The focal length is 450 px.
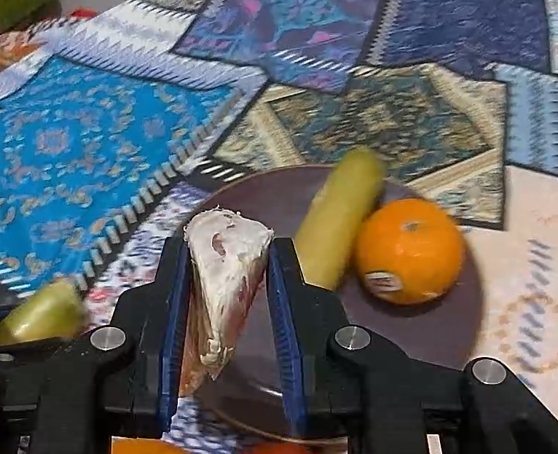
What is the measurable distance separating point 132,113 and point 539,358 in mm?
392

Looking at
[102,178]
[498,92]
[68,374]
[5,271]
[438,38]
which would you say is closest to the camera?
[68,374]

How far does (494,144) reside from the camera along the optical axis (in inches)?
13.87

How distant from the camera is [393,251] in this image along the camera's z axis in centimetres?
23.9

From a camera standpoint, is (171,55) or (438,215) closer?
(438,215)

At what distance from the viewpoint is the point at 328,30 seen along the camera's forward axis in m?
0.479

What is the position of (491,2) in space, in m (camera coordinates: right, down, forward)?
(0.264, -0.252, 0.449)

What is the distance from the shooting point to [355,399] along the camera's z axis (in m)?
0.073

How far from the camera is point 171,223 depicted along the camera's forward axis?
0.312 meters

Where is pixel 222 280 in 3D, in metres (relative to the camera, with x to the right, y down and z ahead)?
(-0.013, 0.013, 0.108)

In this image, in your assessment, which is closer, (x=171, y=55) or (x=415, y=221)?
(x=415, y=221)

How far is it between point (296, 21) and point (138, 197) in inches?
11.75

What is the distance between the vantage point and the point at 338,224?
0.847ft

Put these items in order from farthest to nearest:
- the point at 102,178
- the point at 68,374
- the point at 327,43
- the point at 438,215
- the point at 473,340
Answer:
the point at 327,43 → the point at 102,178 → the point at 438,215 → the point at 473,340 → the point at 68,374

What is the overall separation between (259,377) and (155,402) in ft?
0.575

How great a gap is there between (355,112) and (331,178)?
0.430 ft

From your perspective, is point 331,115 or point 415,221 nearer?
point 415,221

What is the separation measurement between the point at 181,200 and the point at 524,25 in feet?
1.390

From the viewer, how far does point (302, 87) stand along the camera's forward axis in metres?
0.427

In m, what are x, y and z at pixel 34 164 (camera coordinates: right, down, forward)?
(-0.202, -0.047, 0.334)

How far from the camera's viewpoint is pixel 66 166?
0.342 m

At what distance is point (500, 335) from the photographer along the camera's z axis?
0.805 ft

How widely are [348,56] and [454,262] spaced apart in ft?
0.959
